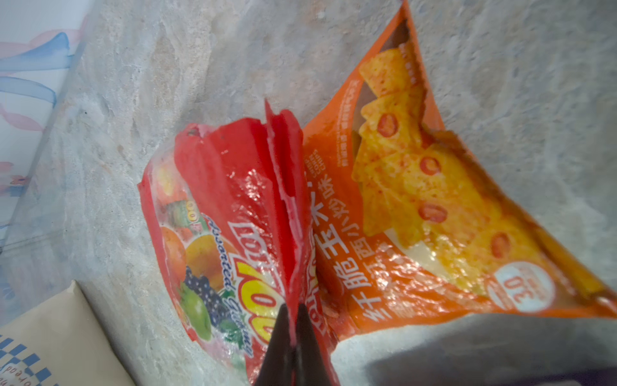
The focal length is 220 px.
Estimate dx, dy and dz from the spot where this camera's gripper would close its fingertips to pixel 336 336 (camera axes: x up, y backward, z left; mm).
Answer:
(-22, -22, -22)

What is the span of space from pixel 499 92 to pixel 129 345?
49.6cm

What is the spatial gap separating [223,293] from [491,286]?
4.37 inches

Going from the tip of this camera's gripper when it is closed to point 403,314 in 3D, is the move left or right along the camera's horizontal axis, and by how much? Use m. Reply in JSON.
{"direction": "right", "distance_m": 0.048}

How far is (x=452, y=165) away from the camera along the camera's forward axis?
0.255 ft

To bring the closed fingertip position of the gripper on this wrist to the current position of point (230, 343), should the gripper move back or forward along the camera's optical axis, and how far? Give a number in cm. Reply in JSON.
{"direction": "forward", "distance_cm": 1.8}

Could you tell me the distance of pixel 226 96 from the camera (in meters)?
0.17

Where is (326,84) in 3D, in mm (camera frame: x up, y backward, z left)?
(62, -132, -19)

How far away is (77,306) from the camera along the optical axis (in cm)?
34.9

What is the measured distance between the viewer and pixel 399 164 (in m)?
0.08

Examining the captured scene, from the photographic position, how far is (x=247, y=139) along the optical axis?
0.08 meters

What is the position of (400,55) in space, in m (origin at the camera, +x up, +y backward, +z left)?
(0.048, -0.080, -0.039)

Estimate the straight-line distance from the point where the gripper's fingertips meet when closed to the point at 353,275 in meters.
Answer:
0.03

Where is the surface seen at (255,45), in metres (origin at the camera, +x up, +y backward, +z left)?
(0.093, -0.146, 0.027)

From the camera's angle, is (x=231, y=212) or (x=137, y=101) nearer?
(x=231, y=212)

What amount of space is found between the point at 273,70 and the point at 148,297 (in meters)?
0.30

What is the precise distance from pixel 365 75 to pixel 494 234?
7.1cm

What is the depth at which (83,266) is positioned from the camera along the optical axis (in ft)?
1.15

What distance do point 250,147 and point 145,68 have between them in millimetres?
191

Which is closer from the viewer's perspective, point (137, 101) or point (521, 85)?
point (521, 85)

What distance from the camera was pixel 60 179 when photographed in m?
0.32

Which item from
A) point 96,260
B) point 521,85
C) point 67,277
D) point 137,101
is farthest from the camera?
point 67,277

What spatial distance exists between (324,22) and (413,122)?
3.37 inches

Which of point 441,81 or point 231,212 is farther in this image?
point 441,81

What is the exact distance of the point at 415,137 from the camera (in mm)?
81

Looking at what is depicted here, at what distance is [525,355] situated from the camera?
11.4cm

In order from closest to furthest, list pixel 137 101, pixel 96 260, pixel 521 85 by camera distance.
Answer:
1. pixel 521 85
2. pixel 137 101
3. pixel 96 260
